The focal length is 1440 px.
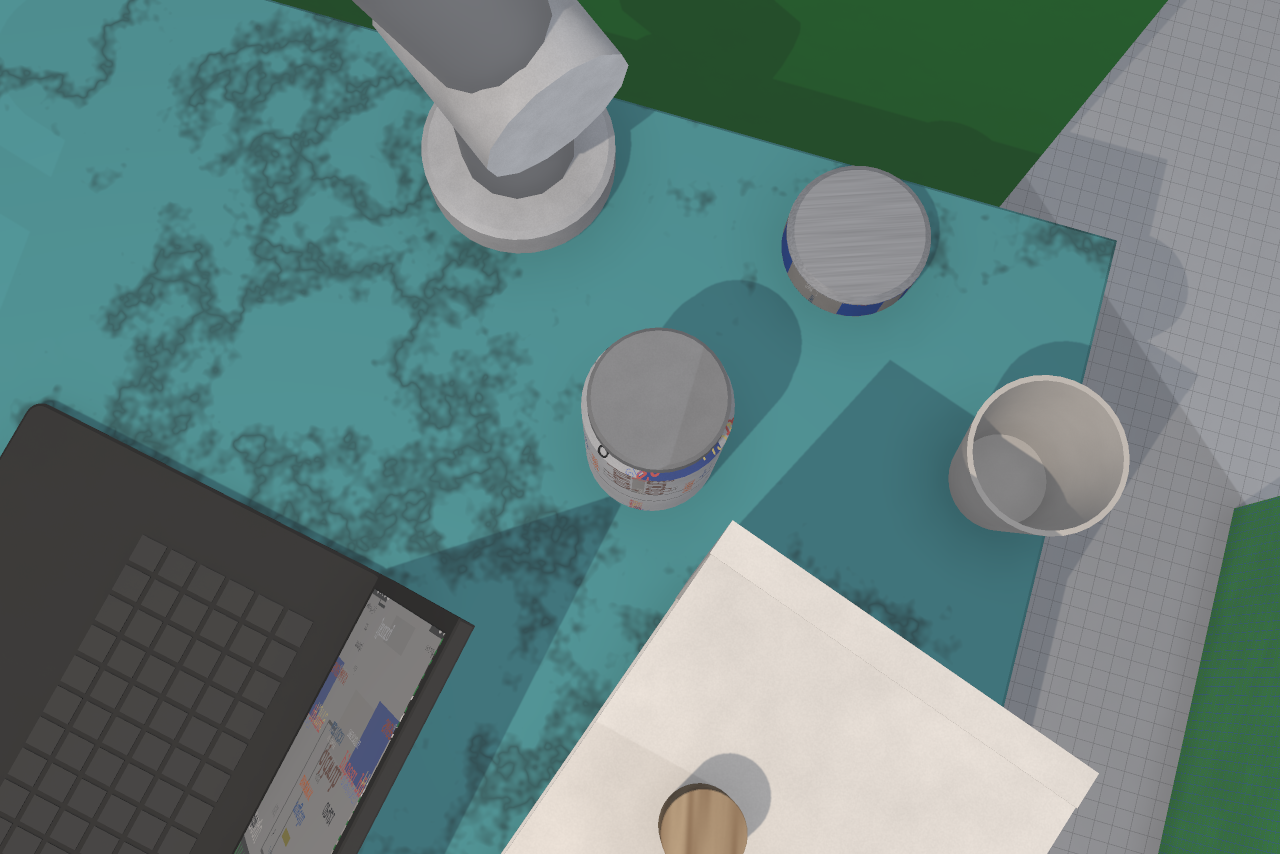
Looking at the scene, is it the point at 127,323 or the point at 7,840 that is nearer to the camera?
the point at 7,840

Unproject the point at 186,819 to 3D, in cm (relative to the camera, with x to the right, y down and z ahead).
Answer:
(-25.1, 21.7, 79.6)

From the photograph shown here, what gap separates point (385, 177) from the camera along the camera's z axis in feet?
2.873

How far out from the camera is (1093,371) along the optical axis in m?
1.521

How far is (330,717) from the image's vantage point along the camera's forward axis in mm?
746

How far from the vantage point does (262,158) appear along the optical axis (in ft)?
2.875

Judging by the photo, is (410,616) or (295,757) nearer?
(410,616)

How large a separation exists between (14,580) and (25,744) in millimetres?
92

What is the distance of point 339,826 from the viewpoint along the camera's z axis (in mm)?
622

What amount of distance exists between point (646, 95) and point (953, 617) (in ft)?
2.336

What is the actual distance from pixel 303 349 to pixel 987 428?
405 mm

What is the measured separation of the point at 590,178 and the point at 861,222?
0.161 m

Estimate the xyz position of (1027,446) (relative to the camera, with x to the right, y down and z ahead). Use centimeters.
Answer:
(22.9, 1.2, 85.0)

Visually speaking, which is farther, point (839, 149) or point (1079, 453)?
point (839, 149)

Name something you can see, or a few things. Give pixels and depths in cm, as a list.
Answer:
- jar (656, 417): 69.8 cm
- cup (1040, 459): 84.9 cm

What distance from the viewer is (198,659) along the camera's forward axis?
81.1cm

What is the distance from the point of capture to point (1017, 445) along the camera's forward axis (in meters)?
0.850

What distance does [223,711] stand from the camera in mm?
806
